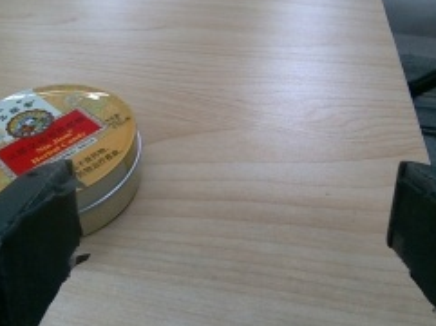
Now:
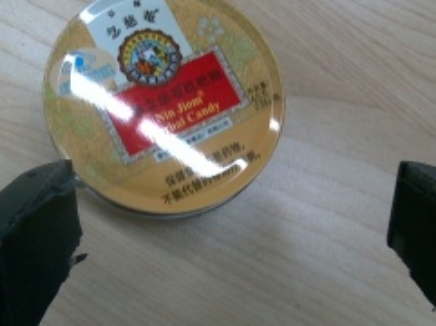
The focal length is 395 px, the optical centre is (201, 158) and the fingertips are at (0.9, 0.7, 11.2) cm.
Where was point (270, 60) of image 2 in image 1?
[119, 102]
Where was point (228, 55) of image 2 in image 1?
[88, 108]
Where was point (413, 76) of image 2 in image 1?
[252, 106]
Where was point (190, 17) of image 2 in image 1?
[58, 98]
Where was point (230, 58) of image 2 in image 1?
[89, 109]
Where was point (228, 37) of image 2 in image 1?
[86, 100]
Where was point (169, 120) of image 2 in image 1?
[47, 149]
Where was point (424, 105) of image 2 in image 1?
[268, 118]
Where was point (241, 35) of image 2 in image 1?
[96, 97]
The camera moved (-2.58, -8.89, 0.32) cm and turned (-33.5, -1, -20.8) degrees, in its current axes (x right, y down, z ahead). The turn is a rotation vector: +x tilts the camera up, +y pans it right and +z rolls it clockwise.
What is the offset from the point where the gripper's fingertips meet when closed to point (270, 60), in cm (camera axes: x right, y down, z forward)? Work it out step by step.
In image 1: (119, 102)
Lens distortion: small
Without the rotation = (119, 102) rotated by (33.5, 1, 20.8) degrees = (185, -224)
Shift in y = -224 − 60 = -284 px
Pixels from centre = -224 − 158 = -382 px
Depth = (focal length × move down − pixels from centre × move ahead) ÷ shift = (395 × (-8.89) − (-382) × 0.32) ÷ (-284) = (-3511.55 − (-122.24)) ÷ (-284) = -3389.31 ÷ (-284) = 11.9 cm
Right of the camera = (x − centre x) × depth ÷ focal length = (270 − 201) × 11.9 ÷ 395 = 2.1 cm
Down from the camera = (y − centre y) × depth ÷ focal length = (60 − 158) × 11.9 ÷ 395 = -3.0 cm
From the fingertips = (right, down, depth) − fingertips = (2.1, -3.0, 11.9) − (0.9, 0.7, 11.2) = (1.2, -3.7, 0.7) cm
Between the fingers? no
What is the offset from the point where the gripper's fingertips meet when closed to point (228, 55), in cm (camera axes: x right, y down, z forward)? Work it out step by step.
In image 1: (88, 108)
Lens distortion: small
Without the rotation = (88, 108) rotated by (33.5, 1, 20.8) degrees = (144, -231)
Shift in y = -231 − 55 = -286 px
Pixels from centre = -231 − 158 = -389 px
Depth = (focal length × move down − pixels from centre × move ahead) ÷ shift = (395 × (-8.89) − (-389) × 0.32) ÷ (-286) = (-3511.55 − (-124.48)) ÷ (-286) = -3387.07 ÷ (-286) = 11.8 cm
Right of the camera = (x − centre x) × depth ÷ focal length = (228 − 201) × 11.8 ÷ 395 = 0.8 cm
Down from the camera = (y − centre y) × depth ÷ focal length = (55 − 158) × 11.8 ÷ 395 = -3.1 cm
From the fingertips = (right, down, depth) − fingertips = (0.8, -3.1, 11.8) − (0.9, 0.7, 11.2) = (-0.1, -3.8, 0.6) cm
Between the fingers? no
